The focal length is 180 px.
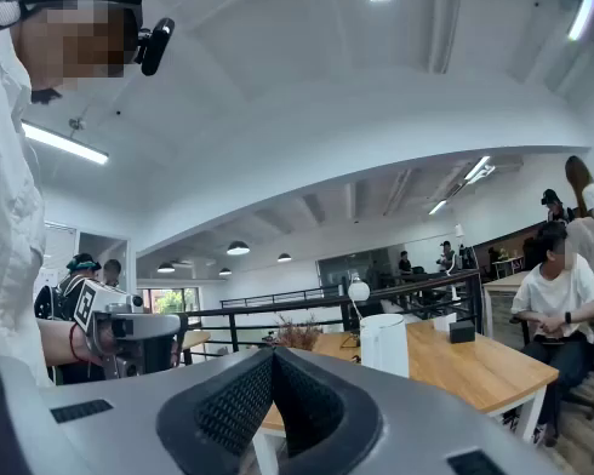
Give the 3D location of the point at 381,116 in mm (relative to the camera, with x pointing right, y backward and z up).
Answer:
(1022, -1969, 1440)

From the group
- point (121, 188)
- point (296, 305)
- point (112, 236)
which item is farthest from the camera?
point (121, 188)

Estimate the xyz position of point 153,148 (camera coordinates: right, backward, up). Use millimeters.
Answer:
(-2470, -2562, 1675)

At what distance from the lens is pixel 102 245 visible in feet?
8.144

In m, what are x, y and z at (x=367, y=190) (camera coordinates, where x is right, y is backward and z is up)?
(2.116, -5.399, 1.404)

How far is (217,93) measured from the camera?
2.173 m

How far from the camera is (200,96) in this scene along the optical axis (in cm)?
210.8

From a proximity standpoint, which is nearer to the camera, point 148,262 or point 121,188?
point 121,188

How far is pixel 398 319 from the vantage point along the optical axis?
481 millimetres

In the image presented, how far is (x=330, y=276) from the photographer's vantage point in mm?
7124

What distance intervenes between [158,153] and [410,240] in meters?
8.049

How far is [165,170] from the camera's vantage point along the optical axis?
3012 mm

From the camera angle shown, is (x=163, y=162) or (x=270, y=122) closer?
(x=270, y=122)

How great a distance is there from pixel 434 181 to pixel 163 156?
7.044m

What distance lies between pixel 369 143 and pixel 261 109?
1747 millimetres

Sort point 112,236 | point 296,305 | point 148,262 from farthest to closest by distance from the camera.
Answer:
point 148,262, point 112,236, point 296,305

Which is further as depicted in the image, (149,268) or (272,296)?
(272,296)

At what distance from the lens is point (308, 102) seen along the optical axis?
2335 millimetres

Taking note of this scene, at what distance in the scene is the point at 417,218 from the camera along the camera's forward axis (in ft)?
22.068

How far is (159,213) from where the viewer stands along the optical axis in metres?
2.743

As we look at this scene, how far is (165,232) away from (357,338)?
3063mm

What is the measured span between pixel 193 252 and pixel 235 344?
5190mm

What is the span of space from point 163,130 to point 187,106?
0.617 m
